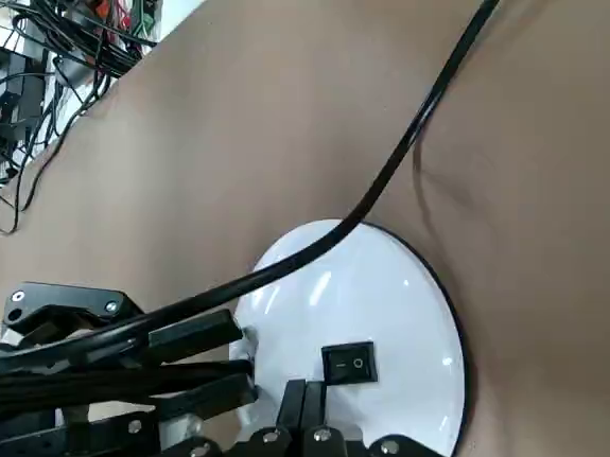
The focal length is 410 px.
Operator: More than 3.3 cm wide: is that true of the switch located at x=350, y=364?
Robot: No
